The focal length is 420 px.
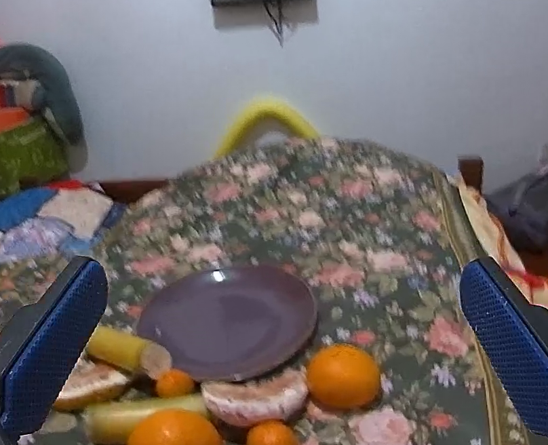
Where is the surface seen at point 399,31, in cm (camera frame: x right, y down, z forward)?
(49.5, -72.9, 146.0)

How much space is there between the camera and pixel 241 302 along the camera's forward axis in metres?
0.487

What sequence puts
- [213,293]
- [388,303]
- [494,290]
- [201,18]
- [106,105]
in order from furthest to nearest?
[106,105] > [201,18] > [213,293] > [388,303] > [494,290]

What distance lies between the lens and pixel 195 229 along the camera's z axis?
0.682m

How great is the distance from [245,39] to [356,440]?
155.1 centimetres

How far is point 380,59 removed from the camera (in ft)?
4.993

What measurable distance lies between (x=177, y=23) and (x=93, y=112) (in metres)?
0.586

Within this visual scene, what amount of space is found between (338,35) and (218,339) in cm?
139.5

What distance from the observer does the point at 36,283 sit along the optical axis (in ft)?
1.852

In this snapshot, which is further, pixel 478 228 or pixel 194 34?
pixel 194 34

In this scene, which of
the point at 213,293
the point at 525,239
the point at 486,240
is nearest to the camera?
the point at 213,293

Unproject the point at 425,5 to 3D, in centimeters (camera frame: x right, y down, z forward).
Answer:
(59.6, -82.5, 139.5)

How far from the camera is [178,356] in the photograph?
1.326 ft

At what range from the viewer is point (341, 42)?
1.512m

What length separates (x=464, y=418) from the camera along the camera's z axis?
31.1 cm

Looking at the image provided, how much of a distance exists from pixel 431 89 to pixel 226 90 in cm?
84.4

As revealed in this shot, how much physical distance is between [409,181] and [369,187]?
3.15 inches

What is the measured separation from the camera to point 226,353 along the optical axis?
0.413 meters

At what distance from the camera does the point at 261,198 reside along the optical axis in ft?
2.474

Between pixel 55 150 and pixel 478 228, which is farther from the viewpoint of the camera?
pixel 55 150

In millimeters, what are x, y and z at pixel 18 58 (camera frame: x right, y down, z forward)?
(-1157, -678, 1523)

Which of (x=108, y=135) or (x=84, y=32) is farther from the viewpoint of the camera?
(x=108, y=135)

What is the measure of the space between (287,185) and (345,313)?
0.386 meters
